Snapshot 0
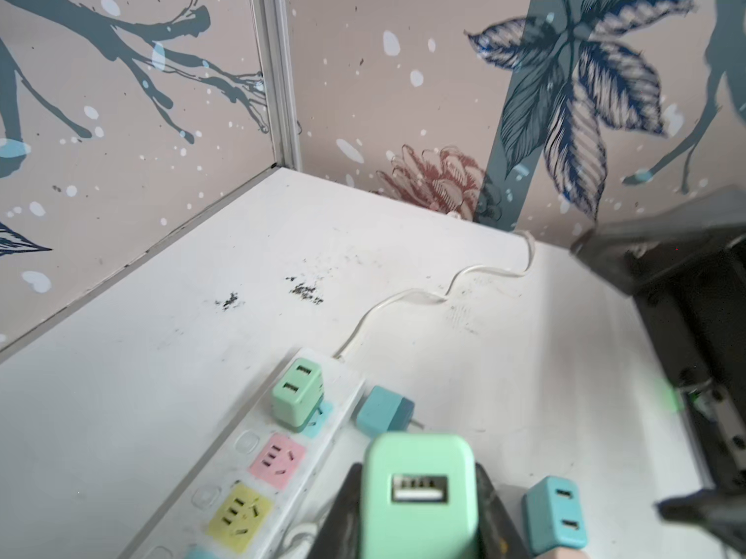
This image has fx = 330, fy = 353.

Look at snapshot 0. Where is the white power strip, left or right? left
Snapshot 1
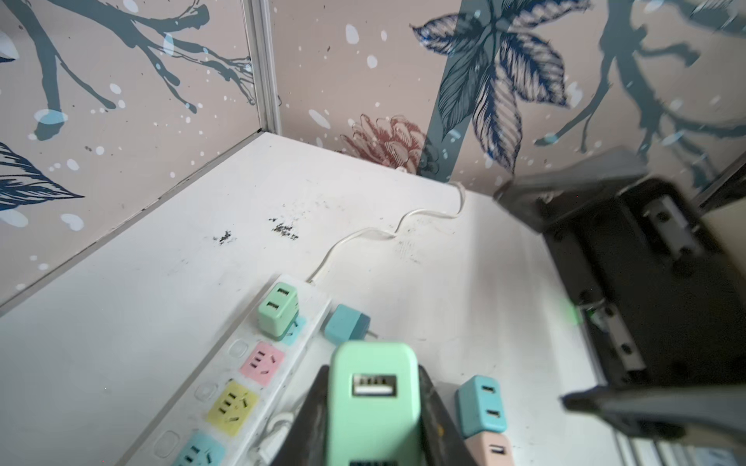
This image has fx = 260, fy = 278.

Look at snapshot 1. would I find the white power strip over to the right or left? left
